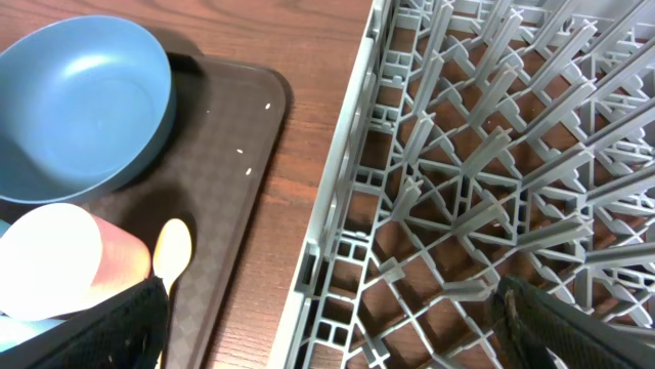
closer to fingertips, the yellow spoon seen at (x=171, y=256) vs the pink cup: the pink cup
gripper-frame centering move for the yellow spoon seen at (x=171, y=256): 0.137 m to the left, then 0.110 m down
